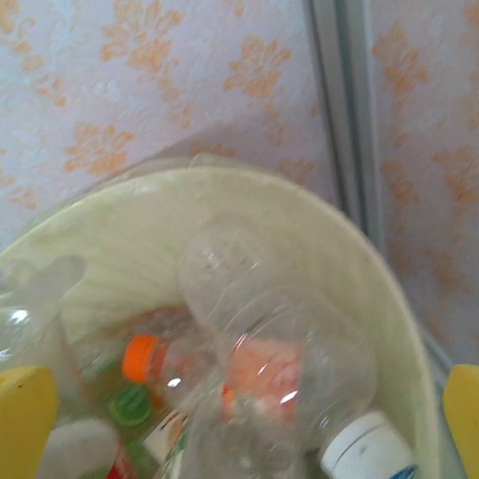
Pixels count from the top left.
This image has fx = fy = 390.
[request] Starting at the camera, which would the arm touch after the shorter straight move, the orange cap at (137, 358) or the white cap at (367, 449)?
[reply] The white cap
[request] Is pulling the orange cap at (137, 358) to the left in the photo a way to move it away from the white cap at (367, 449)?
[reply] Yes
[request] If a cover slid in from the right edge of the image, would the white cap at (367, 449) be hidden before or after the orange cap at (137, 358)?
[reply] Before
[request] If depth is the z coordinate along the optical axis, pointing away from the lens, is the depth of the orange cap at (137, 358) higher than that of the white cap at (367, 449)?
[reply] Yes
